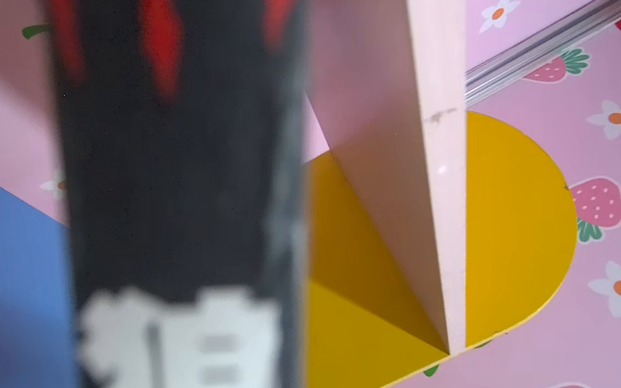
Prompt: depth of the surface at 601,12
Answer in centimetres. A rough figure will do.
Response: It's 82cm away.

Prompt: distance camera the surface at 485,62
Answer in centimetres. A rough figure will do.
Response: Somewhere near 81cm.

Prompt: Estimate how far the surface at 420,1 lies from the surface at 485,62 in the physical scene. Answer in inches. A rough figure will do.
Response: The distance is about 31in.

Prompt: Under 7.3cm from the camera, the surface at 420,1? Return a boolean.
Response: False

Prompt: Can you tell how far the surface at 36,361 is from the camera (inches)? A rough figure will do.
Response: About 11in.

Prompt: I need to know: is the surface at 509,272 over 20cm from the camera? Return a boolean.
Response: True

